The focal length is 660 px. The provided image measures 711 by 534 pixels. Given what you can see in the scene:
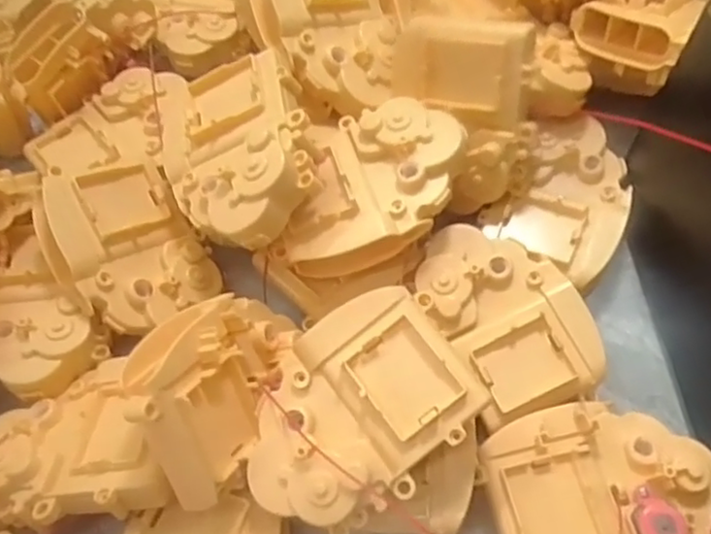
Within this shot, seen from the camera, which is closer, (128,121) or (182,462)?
(182,462)

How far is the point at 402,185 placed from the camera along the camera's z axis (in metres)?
0.315

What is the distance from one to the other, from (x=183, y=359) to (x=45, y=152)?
0.199 meters

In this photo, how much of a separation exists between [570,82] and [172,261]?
0.748ft

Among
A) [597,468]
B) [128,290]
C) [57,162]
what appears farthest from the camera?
[57,162]

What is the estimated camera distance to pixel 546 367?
30.9 cm

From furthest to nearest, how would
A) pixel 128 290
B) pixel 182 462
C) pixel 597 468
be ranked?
pixel 128 290, pixel 597 468, pixel 182 462

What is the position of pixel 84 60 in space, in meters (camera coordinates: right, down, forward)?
(-0.157, -0.120, 0.385)

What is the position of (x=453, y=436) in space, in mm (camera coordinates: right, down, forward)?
(38, 66, 260)

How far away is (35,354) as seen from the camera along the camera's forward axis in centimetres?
31.0

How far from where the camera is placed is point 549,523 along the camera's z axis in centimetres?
27.5

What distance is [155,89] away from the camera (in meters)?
0.390

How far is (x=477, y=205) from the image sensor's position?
35.6 centimetres

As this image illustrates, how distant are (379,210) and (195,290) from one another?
0.101 m

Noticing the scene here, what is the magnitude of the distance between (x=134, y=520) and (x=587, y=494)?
19.2cm

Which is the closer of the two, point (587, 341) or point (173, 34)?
point (587, 341)

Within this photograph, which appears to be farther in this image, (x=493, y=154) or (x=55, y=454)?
(x=493, y=154)

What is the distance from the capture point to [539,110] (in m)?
0.353

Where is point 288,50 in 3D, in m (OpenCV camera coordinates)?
(-0.034, -0.110, 0.338)

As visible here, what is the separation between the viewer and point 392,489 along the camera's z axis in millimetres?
257

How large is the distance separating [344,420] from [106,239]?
5.92 inches

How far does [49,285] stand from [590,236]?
0.896 feet

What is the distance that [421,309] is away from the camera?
0.277 metres
